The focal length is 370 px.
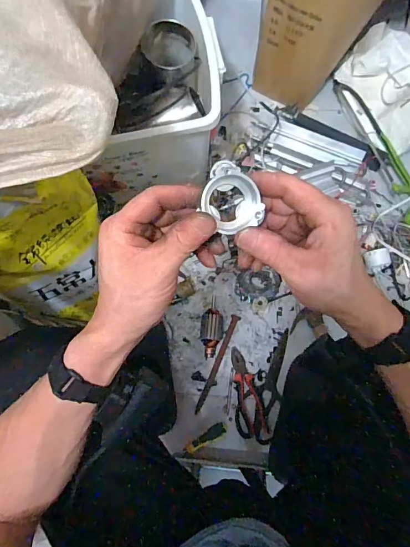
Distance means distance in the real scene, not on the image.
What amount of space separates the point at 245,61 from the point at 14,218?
3.020 feet

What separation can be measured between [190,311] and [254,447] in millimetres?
345

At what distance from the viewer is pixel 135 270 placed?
10.68 inches

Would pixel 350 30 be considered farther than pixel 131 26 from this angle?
Yes

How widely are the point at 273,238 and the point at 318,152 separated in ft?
2.700

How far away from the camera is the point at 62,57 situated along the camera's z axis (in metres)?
0.419

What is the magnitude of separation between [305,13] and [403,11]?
0.532 meters

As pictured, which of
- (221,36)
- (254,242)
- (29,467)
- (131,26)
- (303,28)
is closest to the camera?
(254,242)

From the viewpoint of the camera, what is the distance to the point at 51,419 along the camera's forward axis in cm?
31.5

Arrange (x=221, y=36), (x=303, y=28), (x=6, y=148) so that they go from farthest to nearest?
(x=221, y=36)
(x=303, y=28)
(x=6, y=148)

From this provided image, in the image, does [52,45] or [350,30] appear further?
[350,30]

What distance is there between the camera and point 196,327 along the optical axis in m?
0.916

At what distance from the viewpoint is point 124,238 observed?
0.273 meters

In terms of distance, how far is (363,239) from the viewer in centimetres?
93.2

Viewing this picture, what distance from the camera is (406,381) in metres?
0.325

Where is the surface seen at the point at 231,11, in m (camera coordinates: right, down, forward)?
(0.087, -0.860, 1.206)

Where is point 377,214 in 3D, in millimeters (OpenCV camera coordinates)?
(450, -153, 959)

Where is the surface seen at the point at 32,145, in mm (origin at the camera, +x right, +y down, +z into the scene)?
(-174, -129, 369)

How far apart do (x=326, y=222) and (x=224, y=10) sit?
1258 millimetres

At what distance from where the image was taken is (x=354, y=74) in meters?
1.053

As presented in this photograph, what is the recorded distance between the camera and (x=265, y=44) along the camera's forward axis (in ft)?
3.084

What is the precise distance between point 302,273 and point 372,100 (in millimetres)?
999

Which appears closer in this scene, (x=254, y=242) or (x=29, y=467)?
(x=254, y=242)
